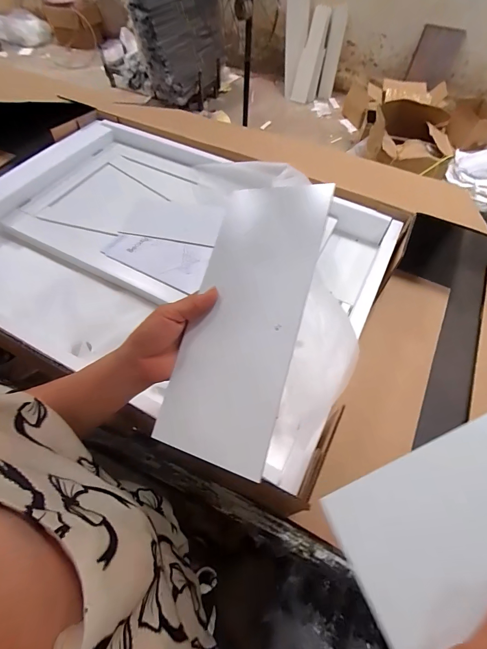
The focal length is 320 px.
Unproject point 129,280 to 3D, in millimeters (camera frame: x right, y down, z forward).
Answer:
(-228, -88, 646)

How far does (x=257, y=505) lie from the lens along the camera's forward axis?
0.527 metres

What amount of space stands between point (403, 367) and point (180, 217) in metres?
0.575

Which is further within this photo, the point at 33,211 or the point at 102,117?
the point at 102,117

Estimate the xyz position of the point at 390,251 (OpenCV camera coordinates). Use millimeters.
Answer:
(304, -151, 667)

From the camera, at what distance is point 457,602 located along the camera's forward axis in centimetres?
23.7

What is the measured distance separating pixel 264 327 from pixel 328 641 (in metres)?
0.959

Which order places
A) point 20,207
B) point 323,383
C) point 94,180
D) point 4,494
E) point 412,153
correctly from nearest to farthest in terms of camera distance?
point 4,494 < point 323,383 < point 20,207 < point 94,180 < point 412,153

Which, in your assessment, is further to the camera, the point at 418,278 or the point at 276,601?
the point at 276,601

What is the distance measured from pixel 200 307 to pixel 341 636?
0.975 meters

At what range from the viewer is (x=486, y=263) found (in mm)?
813

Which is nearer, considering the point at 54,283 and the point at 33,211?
the point at 54,283

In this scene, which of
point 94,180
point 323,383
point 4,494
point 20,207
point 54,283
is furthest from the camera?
point 94,180

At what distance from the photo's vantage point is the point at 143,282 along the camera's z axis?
2.101 ft

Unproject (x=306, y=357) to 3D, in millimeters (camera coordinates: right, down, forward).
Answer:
(110, 58, 566)

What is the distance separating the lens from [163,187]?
81.8cm

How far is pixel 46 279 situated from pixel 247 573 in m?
0.948

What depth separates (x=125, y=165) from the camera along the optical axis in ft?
2.847

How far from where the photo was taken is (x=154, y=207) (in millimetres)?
780

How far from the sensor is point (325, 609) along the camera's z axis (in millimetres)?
836

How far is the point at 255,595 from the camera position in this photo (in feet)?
2.918

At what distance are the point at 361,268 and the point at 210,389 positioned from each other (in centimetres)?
50.0

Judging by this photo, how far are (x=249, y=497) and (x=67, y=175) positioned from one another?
85.6 cm
